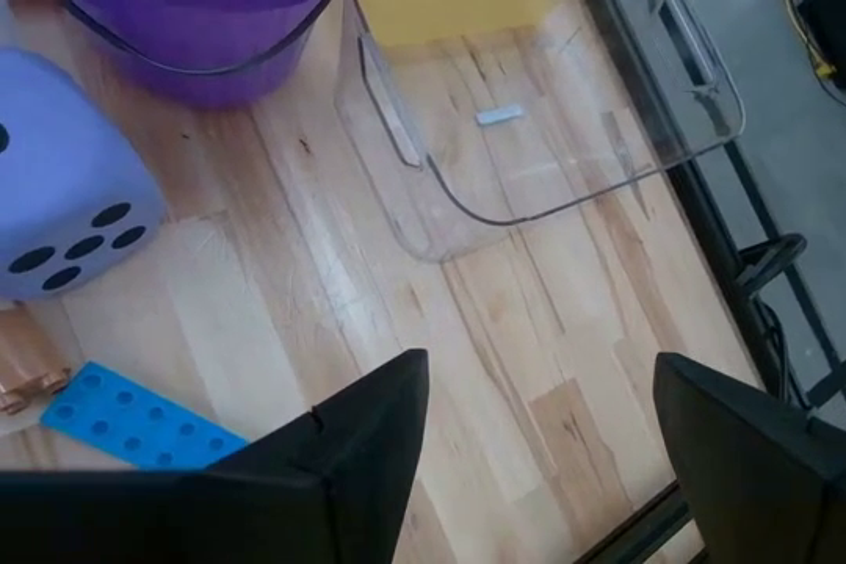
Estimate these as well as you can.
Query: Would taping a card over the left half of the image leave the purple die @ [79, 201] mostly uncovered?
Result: no
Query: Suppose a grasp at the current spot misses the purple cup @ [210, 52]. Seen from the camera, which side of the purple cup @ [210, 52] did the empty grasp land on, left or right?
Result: right
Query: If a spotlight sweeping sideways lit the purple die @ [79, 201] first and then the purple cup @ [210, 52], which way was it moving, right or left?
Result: right
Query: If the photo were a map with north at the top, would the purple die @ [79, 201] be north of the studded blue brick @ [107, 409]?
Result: yes
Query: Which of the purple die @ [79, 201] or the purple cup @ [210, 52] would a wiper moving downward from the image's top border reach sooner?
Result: the purple cup
